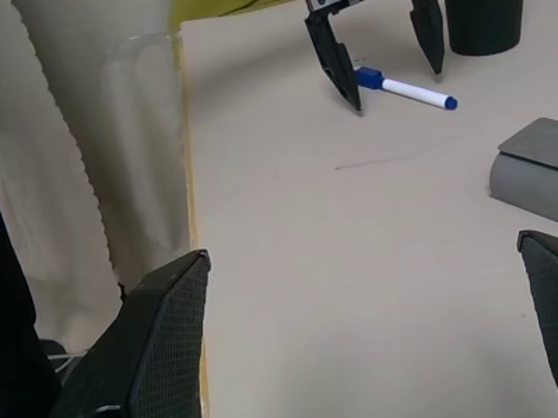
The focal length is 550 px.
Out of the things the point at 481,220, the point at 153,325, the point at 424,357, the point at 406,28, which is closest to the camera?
the point at 153,325

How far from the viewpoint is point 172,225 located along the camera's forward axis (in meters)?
1.33

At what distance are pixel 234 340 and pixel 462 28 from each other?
35.5cm

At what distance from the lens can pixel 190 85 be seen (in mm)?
583

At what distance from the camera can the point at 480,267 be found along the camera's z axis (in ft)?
0.91

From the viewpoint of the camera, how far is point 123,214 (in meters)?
1.31

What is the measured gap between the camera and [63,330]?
138.0cm

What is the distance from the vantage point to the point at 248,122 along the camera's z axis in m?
0.48

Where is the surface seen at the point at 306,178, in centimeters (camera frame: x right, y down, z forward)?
(2.0, -2.1, 38.4)

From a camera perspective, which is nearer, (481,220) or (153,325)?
(153,325)

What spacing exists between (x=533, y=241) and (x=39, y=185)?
1.17 metres

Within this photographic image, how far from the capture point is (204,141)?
468 mm

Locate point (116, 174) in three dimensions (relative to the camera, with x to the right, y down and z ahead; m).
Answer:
(-0.357, -0.076, 1.255)

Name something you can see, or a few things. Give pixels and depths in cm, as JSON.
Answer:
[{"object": "cream curtain", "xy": [51, 108], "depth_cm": 107.4}]

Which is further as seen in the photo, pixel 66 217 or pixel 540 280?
pixel 66 217

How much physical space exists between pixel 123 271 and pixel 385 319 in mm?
1218

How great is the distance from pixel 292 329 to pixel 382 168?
0.15 meters

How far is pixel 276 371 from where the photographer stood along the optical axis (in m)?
0.26
